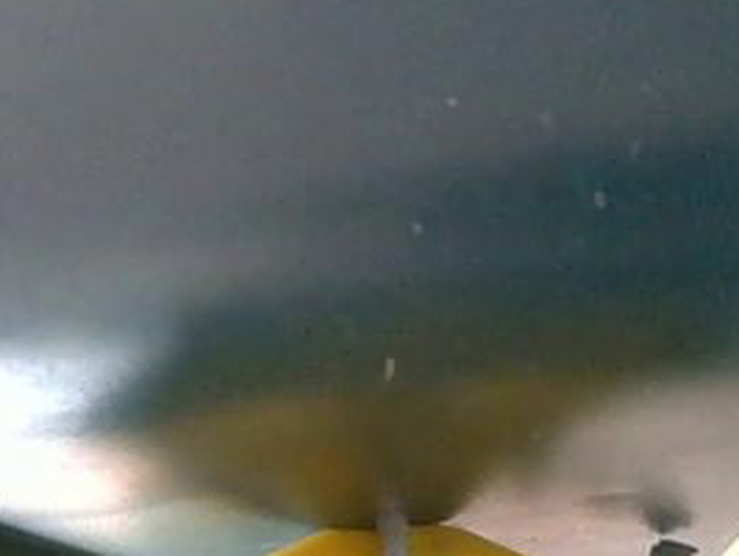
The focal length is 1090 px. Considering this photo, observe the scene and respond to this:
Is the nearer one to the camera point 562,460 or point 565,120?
point 565,120

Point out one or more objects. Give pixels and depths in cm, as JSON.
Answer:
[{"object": "key", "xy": [395, 551], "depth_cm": 8.8}]

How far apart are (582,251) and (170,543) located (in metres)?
0.045

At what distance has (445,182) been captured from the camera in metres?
0.055

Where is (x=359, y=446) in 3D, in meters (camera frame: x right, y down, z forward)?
(-0.001, 0.010, 0.068)

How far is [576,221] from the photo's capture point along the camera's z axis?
0.055 m

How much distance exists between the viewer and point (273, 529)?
0.085 m

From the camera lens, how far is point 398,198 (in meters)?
0.055

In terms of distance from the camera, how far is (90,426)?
0.061 metres

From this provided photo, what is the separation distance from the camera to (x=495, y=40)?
2.19 inches

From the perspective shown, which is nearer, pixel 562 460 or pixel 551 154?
pixel 551 154

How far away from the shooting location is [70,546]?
8.1 cm

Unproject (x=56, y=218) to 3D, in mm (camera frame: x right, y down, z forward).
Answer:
(-16, -3, 56)

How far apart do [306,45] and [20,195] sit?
0.017 m

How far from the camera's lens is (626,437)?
0.072 metres
